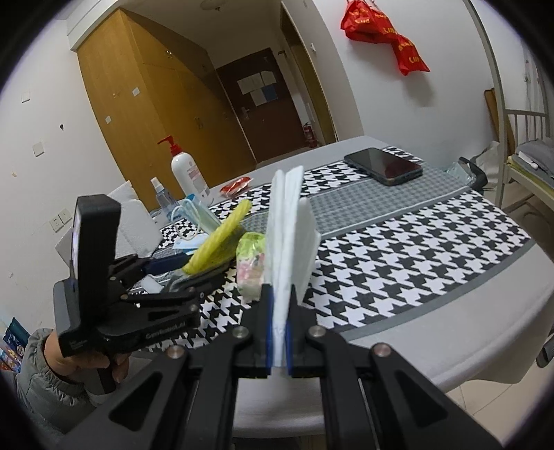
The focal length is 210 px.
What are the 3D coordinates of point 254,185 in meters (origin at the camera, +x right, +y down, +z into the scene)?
(-0.054, -0.116, 0.481)

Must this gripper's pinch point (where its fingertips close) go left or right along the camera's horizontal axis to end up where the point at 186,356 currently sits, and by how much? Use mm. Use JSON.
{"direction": "left", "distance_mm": 35}

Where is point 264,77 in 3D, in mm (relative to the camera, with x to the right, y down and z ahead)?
(-230, -2785, 2976)

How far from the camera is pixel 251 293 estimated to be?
194mm

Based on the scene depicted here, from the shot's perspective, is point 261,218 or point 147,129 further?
point 147,129

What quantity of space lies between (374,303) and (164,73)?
2.17m

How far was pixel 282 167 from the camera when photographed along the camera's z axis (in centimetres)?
51.6

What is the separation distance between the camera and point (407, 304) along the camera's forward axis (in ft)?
0.45

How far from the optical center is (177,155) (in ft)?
1.38

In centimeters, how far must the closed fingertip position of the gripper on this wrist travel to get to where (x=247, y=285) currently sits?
7.1

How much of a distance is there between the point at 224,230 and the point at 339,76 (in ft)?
4.72

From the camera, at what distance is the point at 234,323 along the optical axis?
0.19 metres

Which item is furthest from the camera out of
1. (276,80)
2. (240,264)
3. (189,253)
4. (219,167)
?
(276,80)

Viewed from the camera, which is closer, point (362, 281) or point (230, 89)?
point (362, 281)

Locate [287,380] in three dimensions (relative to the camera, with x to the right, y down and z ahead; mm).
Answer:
(7, 103, 126)

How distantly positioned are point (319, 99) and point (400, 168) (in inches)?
103.04

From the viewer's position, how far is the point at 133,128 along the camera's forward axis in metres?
1.21

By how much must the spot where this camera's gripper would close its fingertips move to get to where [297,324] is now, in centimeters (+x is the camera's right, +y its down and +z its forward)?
(0.7, 0.1, -4.6)

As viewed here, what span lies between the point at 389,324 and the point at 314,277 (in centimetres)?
8.7

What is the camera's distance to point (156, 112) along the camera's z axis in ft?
3.81

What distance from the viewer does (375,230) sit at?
216 millimetres

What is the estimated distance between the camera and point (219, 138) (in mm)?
2316

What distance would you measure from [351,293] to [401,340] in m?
0.06

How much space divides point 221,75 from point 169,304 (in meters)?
4.14

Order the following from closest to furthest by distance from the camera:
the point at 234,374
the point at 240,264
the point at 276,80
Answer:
1. the point at 234,374
2. the point at 240,264
3. the point at 276,80

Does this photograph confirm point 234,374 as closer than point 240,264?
Yes

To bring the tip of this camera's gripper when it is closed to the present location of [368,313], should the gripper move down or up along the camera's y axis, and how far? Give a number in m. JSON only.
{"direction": "down", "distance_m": 0.024}
